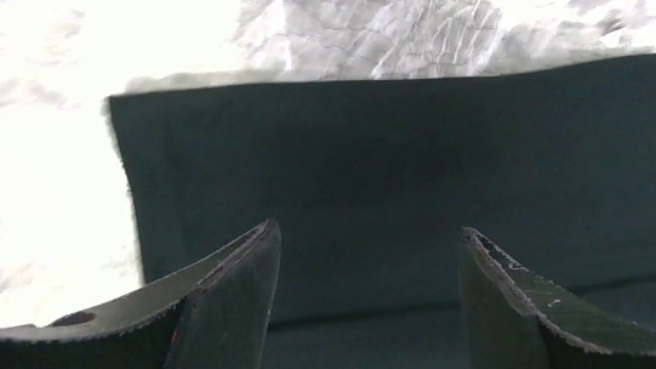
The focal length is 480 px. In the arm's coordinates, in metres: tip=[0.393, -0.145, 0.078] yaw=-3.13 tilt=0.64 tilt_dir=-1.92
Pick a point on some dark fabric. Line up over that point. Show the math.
Dark fabric: at (615, 171)
Spot straight below the gripper: (338, 181)
Gap right in the picture: about 0.138 m
Gap up in the picture: about -0.002 m
Picture right, in the arm's axes = (cos(yaw), sin(yaw)) = (cos(-3.13), sin(-3.13)) = (-1.000, -0.012)
Picture up, in the arm's axes = (-sin(yaw), cos(yaw)) = (0.012, -1.000)
Move = gap right * picture right + gap up * picture up = 0.138 * (-1.000, -0.012) + (-0.002) * (0.012, -1.000) = (-0.138, 0.000) m
Goal = tip + move = (0.393, -0.145) + (-0.138, 0.000) = (0.255, -0.145) m
Length of the move = sqrt((-0.138)^2 + 0.000^2) = 0.138 m
Lined up before the move (within 0.02 m)? 0.138 >= 0.02, so no
